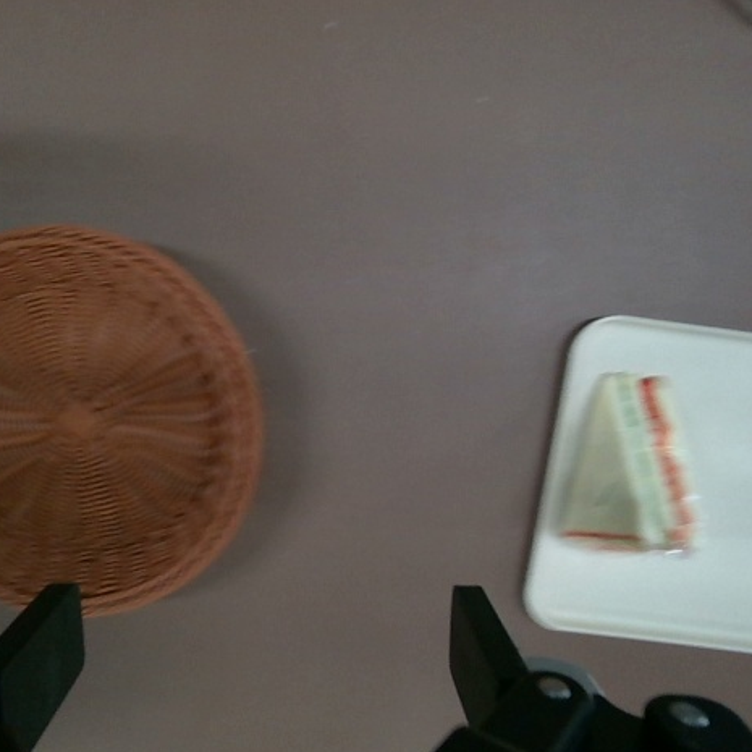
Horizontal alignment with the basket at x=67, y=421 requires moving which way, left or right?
Left.
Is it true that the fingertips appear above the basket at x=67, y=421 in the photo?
No.
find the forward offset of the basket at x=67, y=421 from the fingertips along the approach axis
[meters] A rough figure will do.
0.34 m.
